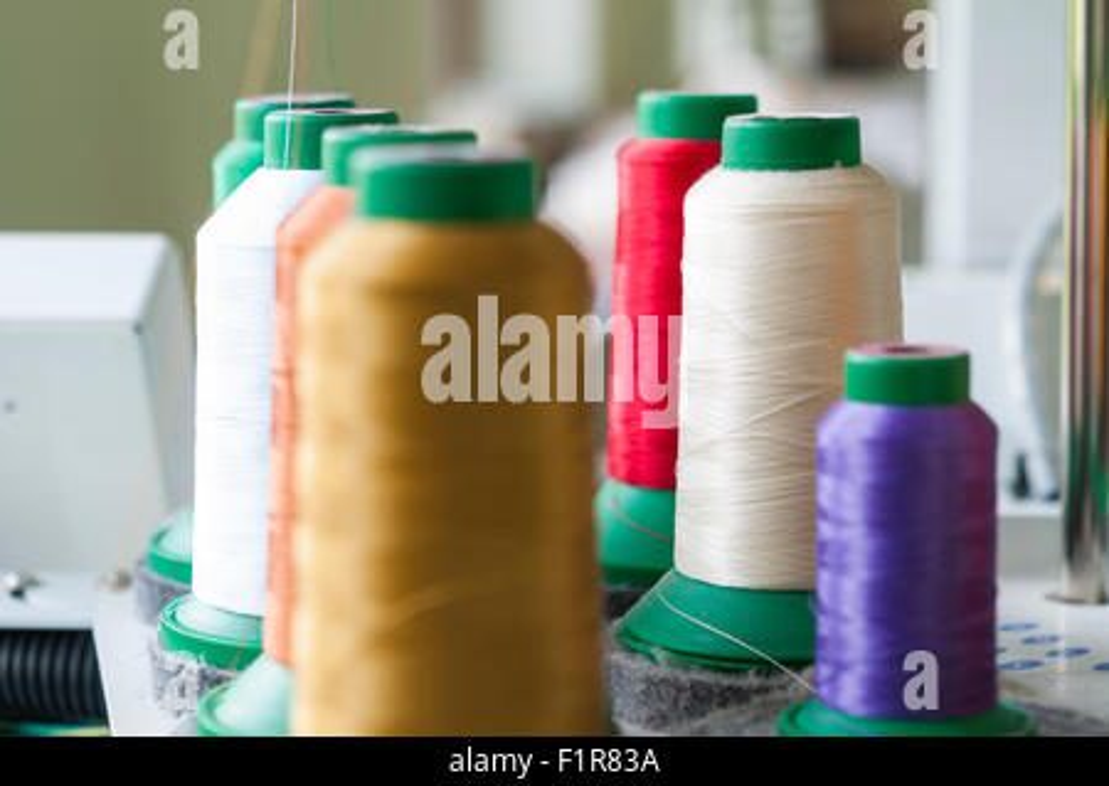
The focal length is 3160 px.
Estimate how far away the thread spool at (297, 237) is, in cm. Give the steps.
Edges: (393, 128), (201, 735)
True span ≈ 11.7 cm
Apparent span = √((393 − 201)² + (735 − 128)²) = 637 px
Depth = focal length × true span / apparent span = 3160 × 11.7 / 637 = 58.0 cm
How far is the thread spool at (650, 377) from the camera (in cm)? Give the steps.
Edges: (696, 93), (604, 582)
True span ≈ 10.9 cm
Apparent span = √((696 − 604)² + (582 − 93)²) = 498 px
Depth = focal length × true span / apparent span = 3160 × 10.9 / 498 = 69.2 cm
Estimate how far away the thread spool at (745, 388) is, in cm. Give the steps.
Edges: (803, 115), (703, 718)
True span ≈ 12.0 cm
Apparent span = √((803 − 703)² + (718 − 115)²) = 611 px
Depth = focal length × true span / apparent span = 3160 × 12.0 / 611 = 62.1 cm
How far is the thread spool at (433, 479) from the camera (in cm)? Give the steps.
Edges: (451, 149), (451, 737)
True span ≈ 9.7 cm
Apparent span = 737 − 149 = 588 px
Depth = focal length × true span / apparent span = 3160 × 9.7 / 588 = 52.1 cm
